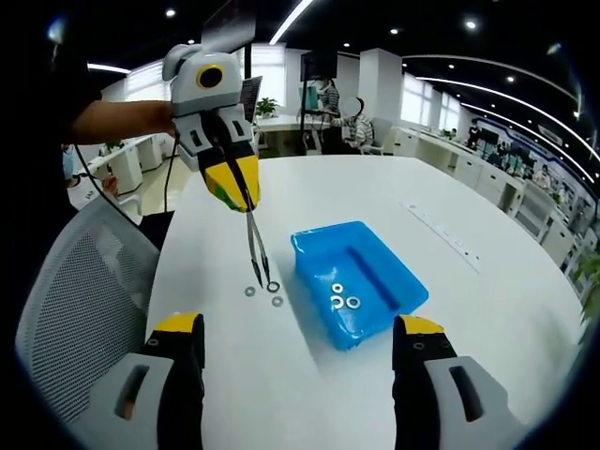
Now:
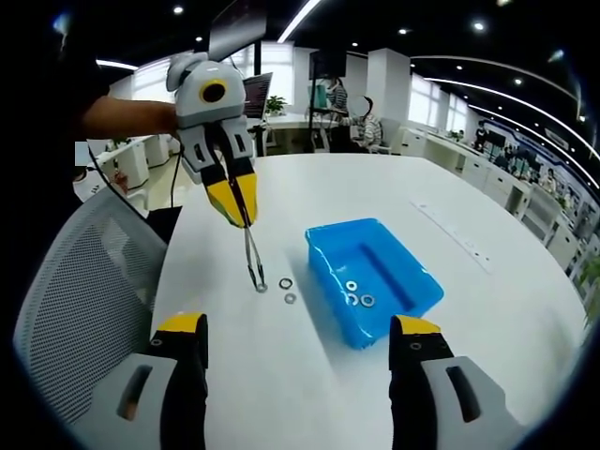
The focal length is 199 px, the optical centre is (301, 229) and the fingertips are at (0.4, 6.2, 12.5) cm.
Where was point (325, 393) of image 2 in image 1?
[314, 394]
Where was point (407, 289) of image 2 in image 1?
[392, 290]
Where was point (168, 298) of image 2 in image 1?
[162, 303]
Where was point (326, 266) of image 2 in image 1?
[313, 269]
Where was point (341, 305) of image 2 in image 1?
[327, 307]
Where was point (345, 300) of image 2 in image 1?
[331, 302]
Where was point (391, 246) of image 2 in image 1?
[376, 248]
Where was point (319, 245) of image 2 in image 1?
[305, 248]
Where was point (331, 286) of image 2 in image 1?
[317, 289]
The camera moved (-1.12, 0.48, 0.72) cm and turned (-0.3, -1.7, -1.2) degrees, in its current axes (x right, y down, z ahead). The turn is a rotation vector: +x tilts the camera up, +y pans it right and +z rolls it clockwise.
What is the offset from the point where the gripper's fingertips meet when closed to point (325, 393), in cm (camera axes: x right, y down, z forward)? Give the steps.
Same point in image 1: (314, 394)
Lens distortion: too large to triangulate
Depth ~ 14.4 cm
Right of the camera ~ 2.4 cm
Down from the camera ~ 16.1 cm
From the fingertips = (right, down, depth) - fingertips = (2.4, 16.1, 14.4) - (0.4, 6.2, 12.5) = (2.0, 9.9, 1.9) cm
Is that point where the fingertips would close? no
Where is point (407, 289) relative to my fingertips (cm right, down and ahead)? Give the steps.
Same point in image 1: (392, 290)
Lens distortion: too large to triangulate
Depth ~ 23.6 cm
Right of the camera ~ 14.5 cm
Down from the camera ~ 8.2 cm
From the fingertips = (right, down, depth) - fingertips = (14.5, 8.2, 23.6) - (0.4, 6.2, 12.5) = (14.1, 2.0, 11.1) cm
Is that point where the fingertips would close? no
